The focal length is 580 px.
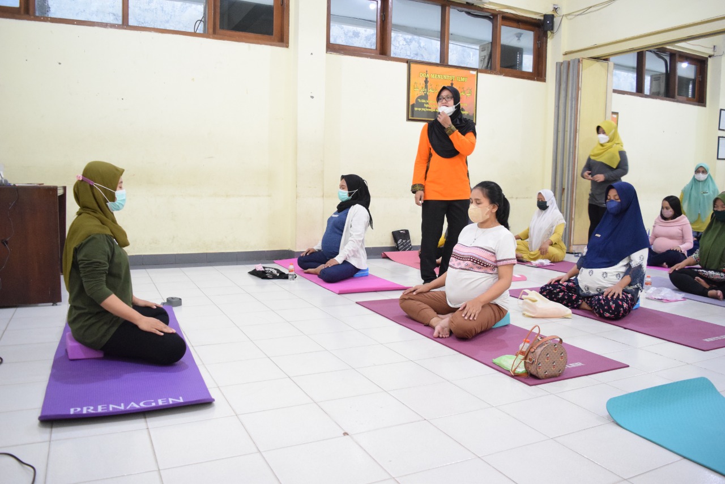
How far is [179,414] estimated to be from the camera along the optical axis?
2299 mm

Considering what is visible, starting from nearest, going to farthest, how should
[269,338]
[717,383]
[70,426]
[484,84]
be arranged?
[70,426] < [717,383] < [269,338] < [484,84]

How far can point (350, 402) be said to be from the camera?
8.09 ft

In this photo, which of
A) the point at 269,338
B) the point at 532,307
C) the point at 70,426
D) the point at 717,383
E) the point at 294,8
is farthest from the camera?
the point at 294,8

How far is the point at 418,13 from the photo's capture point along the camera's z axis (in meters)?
6.92

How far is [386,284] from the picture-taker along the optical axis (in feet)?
16.4

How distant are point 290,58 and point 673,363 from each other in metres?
4.77

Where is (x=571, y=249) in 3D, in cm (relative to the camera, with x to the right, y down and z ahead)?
(273, 9, 757)

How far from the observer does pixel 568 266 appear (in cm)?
635

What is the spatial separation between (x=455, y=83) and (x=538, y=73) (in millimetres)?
1479

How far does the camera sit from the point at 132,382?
251cm

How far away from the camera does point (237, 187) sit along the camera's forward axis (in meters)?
6.16

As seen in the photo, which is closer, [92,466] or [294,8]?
[92,466]

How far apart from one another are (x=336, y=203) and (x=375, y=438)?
15.4 ft

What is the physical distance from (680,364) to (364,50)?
4.88 meters

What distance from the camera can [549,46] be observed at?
305 inches

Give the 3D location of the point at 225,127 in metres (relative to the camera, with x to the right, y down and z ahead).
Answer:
(-1.43, -1.19, 6.02)

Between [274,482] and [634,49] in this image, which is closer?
[274,482]

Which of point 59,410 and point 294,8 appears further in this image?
point 294,8

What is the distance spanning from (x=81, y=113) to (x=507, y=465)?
5.05 m

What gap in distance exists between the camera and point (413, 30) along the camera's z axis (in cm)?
691

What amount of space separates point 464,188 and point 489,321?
5.36 ft

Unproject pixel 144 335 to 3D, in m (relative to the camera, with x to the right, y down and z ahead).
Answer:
(-1.01, 0.43, 2.68)
